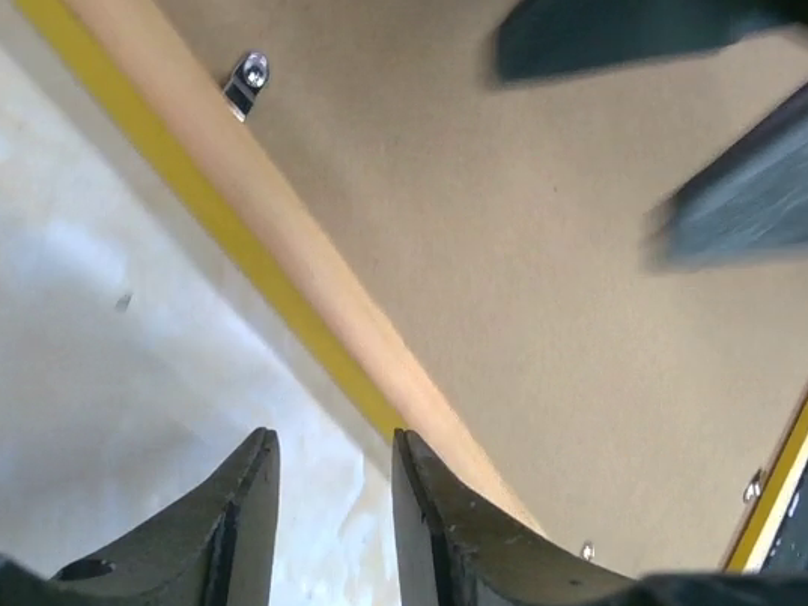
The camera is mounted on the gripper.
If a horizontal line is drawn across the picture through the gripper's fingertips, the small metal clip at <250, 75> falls above it.
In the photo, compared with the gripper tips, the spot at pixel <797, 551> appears lower.
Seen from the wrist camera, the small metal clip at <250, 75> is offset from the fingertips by 20 millimeters to the left.
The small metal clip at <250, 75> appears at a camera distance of 156 millimeters.
